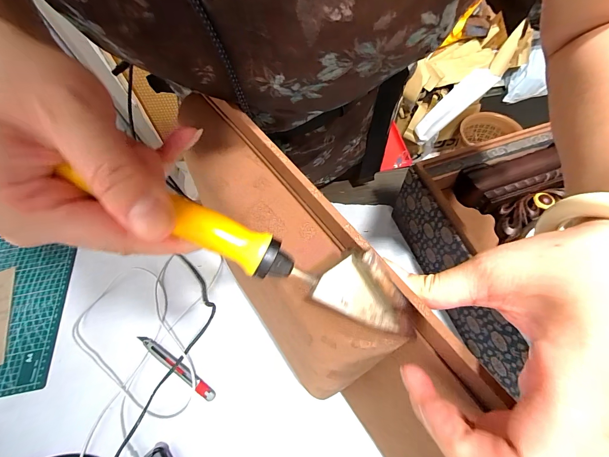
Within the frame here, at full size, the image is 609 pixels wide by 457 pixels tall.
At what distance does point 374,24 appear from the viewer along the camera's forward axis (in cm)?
16.9

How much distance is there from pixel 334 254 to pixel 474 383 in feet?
0.311

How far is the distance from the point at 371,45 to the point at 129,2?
14.0 centimetres

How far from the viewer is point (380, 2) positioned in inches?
6.27

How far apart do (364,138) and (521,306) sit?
0.381 m

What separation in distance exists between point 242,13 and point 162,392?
45.7 centimetres

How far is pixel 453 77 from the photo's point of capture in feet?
3.788

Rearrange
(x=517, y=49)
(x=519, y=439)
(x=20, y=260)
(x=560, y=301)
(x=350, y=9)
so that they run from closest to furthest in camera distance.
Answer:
(x=519, y=439)
(x=560, y=301)
(x=350, y=9)
(x=20, y=260)
(x=517, y=49)

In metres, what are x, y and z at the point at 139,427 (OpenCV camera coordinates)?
(-0.222, 0.268, 0.388)

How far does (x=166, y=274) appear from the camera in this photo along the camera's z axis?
0.510 meters

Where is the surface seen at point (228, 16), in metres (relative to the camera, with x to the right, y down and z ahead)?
(-0.043, -0.119, 0.162)

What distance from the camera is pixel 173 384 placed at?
41.0 centimetres

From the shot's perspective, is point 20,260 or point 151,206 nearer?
point 151,206

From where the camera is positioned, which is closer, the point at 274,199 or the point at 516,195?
the point at 274,199

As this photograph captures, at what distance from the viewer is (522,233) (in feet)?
1.356

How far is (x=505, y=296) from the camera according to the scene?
5.18 inches

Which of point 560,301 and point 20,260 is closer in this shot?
point 560,301

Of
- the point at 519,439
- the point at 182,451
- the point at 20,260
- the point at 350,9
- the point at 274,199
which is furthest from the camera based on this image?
the point at 20,260

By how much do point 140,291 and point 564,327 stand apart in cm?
54.5

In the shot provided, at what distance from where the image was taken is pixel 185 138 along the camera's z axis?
158mm

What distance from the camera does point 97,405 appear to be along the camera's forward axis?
47.0cm

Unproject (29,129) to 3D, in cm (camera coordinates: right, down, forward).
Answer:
(-10.2, -3.7, 10.6)

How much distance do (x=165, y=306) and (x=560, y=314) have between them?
0.511 m
